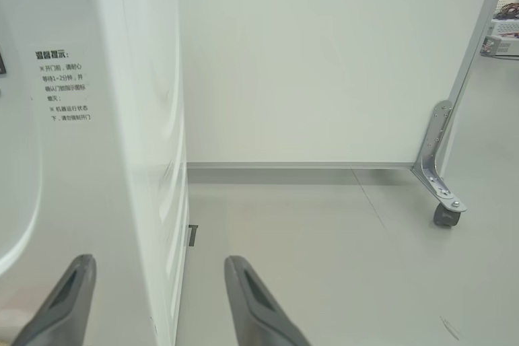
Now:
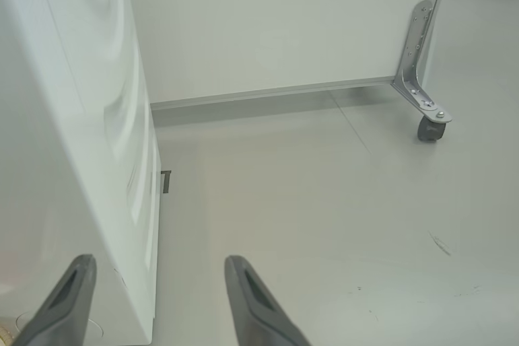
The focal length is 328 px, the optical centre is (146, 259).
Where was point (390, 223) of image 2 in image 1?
[402, 301]
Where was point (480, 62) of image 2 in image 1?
[497, 156]
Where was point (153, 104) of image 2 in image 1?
[189, 163]
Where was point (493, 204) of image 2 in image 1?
[501, 295]
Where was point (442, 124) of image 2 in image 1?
[457, 213]
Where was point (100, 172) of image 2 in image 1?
[152, 234]
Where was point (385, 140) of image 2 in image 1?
[402, 221]
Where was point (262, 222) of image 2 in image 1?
[281, 285]
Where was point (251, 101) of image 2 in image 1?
[278, 169]
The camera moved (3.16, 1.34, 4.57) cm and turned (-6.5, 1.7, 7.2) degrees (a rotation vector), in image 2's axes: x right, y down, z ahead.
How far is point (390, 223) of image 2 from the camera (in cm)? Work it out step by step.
Same point in image 1: (402, 301)
Lens distortion: too large to triangulate
Estimated depth ≈ 53.0 cm
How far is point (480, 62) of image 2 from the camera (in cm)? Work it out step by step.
Same point in image 1: (497, 156)
Lens distortion: too large to triangulate
Estimated depth ≈ 81.9 cm
